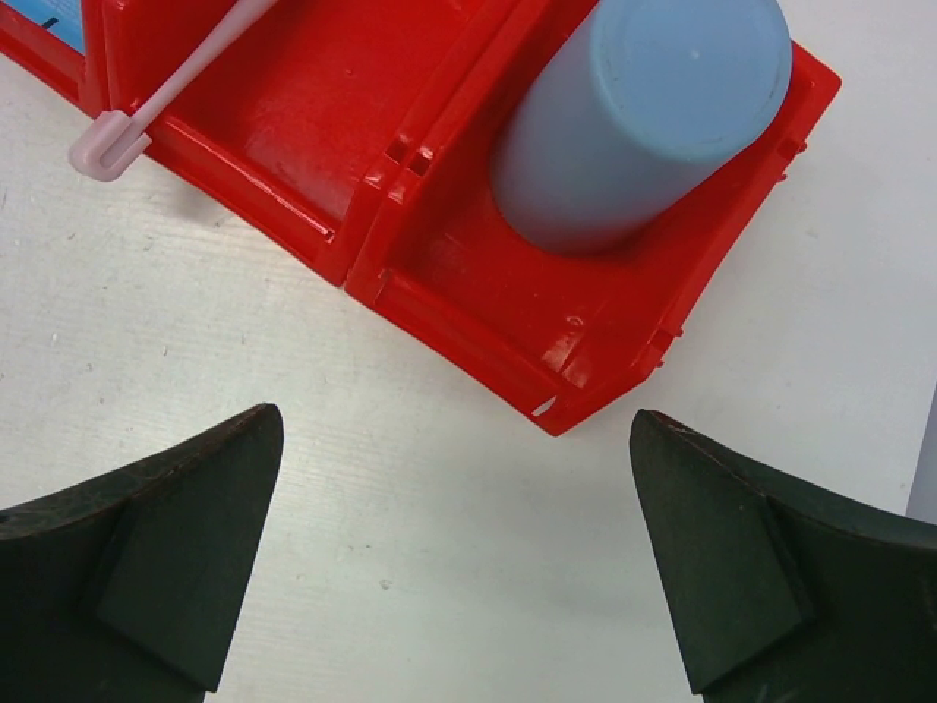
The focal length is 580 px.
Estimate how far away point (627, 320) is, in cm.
24.9
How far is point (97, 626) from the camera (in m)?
0.074
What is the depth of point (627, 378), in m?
0.223
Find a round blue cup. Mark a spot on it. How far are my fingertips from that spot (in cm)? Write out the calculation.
Where the fingertips would meet: at (454, 422), depth ≈ 14.9 cm
Round blue cup: at (644, 110), depth ≈ 16.2 cm
Ahead = object depth − fingertip depth = 16.2 − 14.9 = 1.3 cm
Right of the fingertips ≈ 5.4 cm
Down from the fingertips ≈ -8.6 cm
Total distance = √(ahead² + right² + down²) = √(1.3² + 5.4² + (-8.6)²) = 10.2 cm
